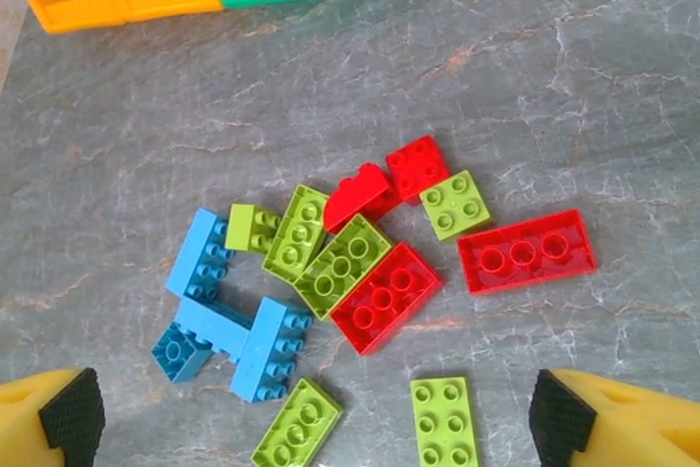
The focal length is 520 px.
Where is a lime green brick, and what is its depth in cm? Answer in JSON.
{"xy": [446, 435], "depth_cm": 28.3}
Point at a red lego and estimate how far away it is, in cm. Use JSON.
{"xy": [546, 248], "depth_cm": 27.2}
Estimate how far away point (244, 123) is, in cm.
41.8
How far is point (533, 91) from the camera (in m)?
0.313
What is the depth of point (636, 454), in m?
0.065
